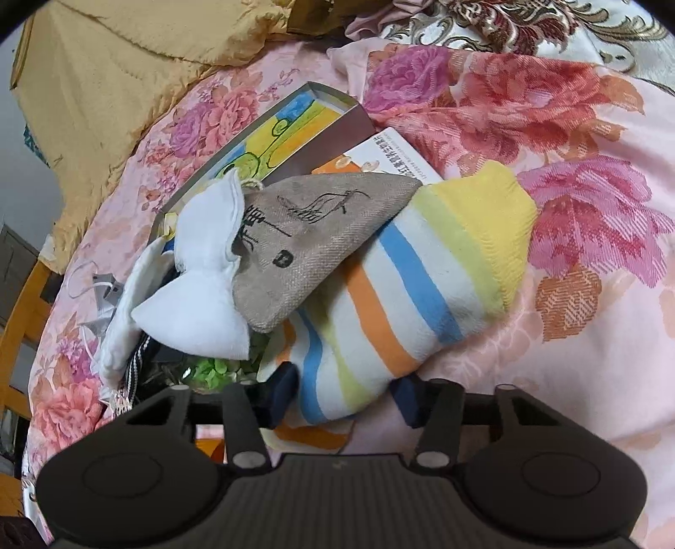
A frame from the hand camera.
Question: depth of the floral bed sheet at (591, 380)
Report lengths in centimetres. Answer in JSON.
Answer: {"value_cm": 9.1}

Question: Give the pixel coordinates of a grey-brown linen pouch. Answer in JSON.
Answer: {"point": [321, 237]}

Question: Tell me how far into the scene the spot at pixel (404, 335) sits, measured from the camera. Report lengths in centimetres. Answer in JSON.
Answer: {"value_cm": 12.3}

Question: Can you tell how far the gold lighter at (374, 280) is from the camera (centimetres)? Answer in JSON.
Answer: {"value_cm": null}

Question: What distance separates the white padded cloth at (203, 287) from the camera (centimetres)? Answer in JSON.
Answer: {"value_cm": 17.6}

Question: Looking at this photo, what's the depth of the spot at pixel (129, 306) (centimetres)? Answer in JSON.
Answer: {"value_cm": 17.5}

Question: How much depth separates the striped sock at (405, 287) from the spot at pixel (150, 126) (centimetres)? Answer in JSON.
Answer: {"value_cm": 46.8}

